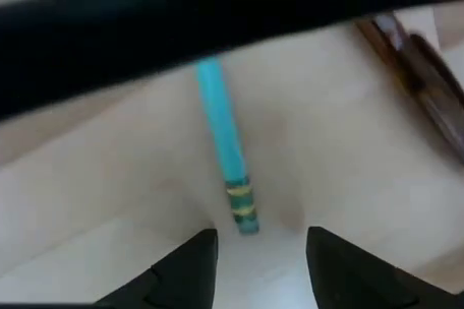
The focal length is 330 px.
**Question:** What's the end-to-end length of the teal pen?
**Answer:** about 5.5cm

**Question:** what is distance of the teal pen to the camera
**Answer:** about 9.6cm

